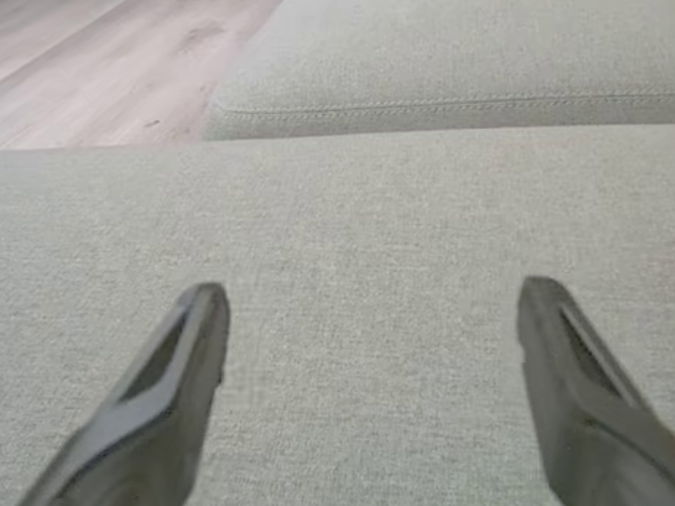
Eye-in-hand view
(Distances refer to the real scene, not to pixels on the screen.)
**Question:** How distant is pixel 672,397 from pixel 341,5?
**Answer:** 63.1 cm

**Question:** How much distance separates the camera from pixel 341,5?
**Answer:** 77.3 cm

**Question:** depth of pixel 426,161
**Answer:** 41.1 cm

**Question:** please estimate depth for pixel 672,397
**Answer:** 23.7 cm

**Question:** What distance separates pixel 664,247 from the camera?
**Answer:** 30.6 cm

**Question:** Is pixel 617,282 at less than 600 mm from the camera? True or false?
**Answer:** True

